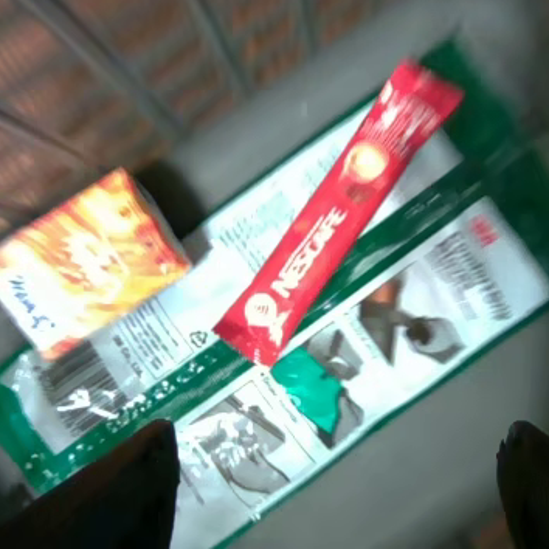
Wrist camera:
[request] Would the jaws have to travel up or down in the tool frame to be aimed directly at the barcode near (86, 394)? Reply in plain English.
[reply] To aim directly at the barcode near (86, 394), the end effector must shift, in its own frame, down.
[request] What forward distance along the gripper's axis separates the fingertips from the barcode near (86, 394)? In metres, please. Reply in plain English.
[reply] Ignoring sideways offset, the barcode near (86, 394) is ahead of the fingertips along the approach axis by 0.116 metres.
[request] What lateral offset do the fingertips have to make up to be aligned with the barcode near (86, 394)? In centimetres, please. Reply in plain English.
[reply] I need to move sideways to line up with the barcode near (86, 394), and the move is 11.8 centimetres to the left.
